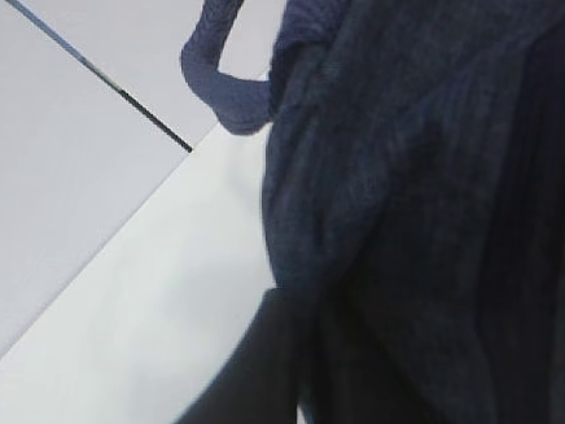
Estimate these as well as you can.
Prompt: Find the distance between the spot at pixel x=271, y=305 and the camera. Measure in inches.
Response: 4.4 inches

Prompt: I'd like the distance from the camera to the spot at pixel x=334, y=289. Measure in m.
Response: 0.114 meters

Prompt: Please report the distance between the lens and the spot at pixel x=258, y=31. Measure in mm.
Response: 488 millimeters

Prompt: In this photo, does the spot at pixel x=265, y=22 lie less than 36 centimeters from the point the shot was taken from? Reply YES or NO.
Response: NO

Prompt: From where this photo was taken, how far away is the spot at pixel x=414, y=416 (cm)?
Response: 7.9 centimeters

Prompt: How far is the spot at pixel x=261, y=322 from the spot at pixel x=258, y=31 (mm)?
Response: 415 millimeters

